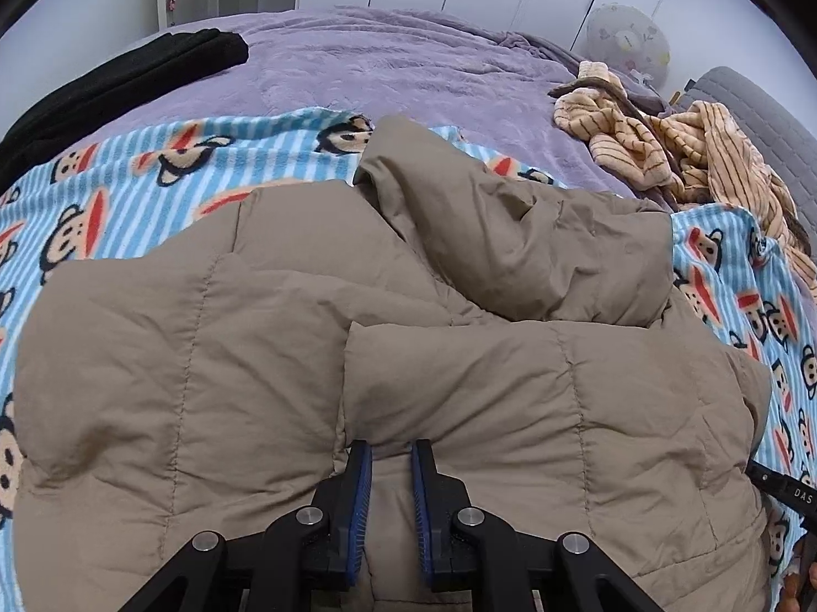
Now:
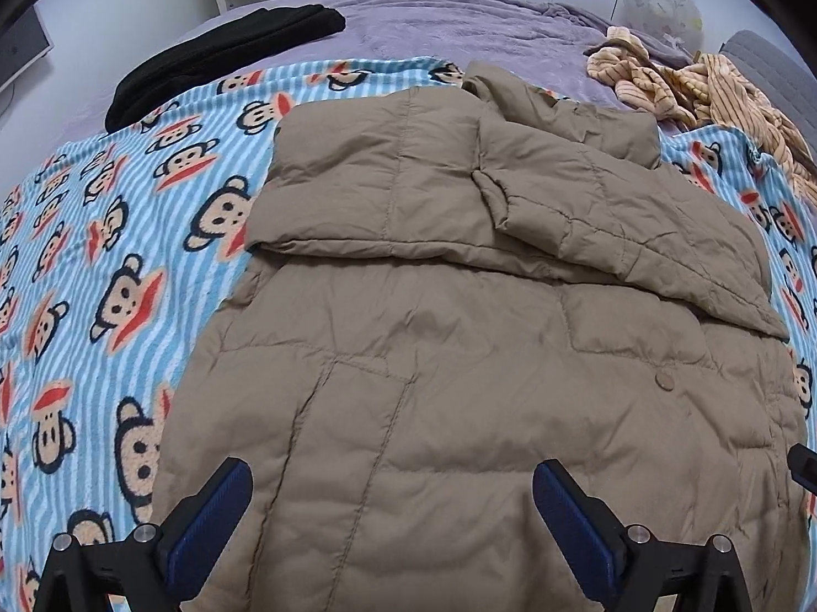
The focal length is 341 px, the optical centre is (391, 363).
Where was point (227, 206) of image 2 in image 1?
[8, 456]
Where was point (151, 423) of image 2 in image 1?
out of view
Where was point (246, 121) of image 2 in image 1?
[52, 248]
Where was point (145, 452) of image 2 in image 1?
out of view
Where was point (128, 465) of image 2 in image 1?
out of view
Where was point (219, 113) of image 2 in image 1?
[37, 224]
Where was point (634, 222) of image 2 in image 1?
[633, 544]
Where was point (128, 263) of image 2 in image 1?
out of view
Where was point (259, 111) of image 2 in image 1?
[69, 227]
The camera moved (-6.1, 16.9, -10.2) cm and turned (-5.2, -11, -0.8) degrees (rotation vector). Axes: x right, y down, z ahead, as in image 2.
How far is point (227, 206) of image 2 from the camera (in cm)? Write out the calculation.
In image 1: (8, 456)
Lens distortion: too large to triangulate
Estimated depth ≈ 23.4 cm
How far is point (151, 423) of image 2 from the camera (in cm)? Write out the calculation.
In image 1: out of view, so can't triangulate
Estimated depth ≈ 17.5 cm
